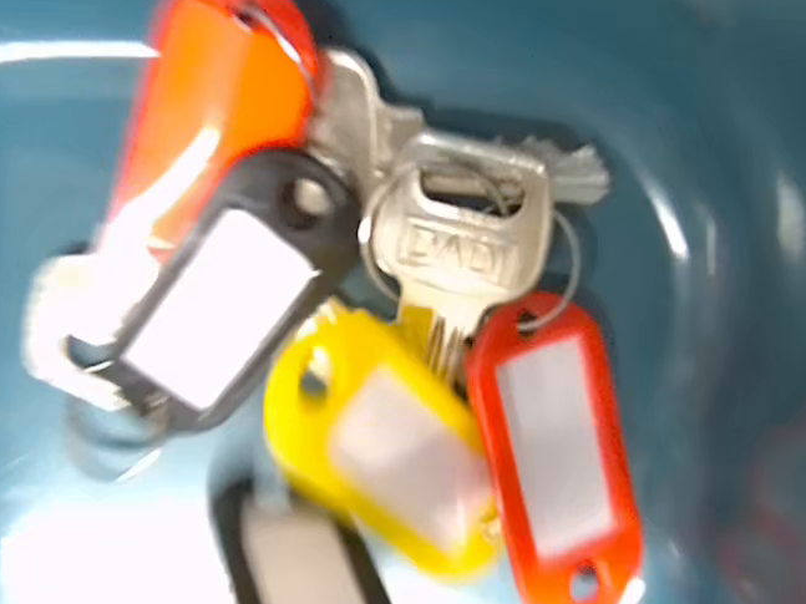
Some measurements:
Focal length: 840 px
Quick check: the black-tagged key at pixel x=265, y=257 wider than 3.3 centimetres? No.
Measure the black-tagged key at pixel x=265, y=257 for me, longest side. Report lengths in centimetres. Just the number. 4.3
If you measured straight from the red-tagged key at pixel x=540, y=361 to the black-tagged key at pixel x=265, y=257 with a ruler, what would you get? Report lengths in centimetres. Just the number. 4.2
